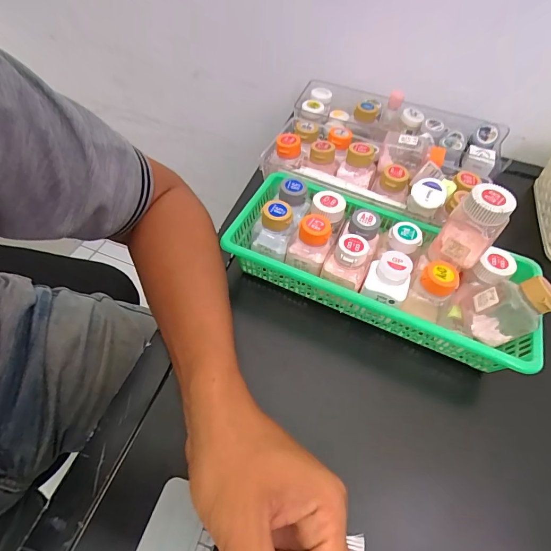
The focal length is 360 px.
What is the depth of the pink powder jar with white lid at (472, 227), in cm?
31.5
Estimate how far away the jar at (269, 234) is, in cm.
37.1
